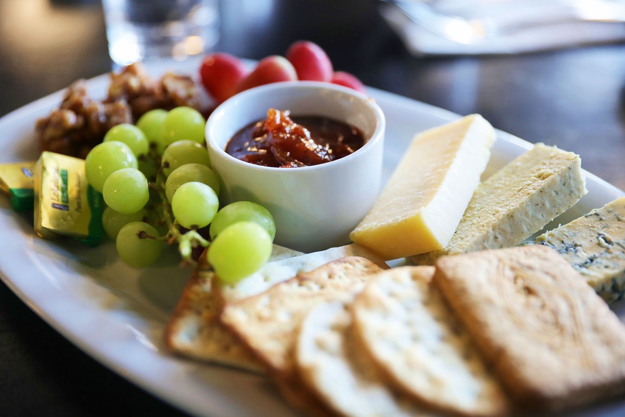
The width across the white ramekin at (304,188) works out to 7.1cm.
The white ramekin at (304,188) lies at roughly 27.6cm from the camera.
